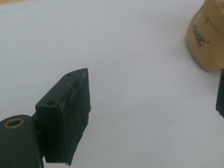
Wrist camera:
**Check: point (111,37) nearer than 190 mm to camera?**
no

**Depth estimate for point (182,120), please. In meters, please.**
about 0.196 m

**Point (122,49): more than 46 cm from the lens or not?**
no

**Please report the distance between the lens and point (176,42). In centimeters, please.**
about 26.6 cm

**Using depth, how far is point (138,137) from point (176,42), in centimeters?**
about 15.1 cm

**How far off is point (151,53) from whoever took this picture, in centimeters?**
about 25.0 cm

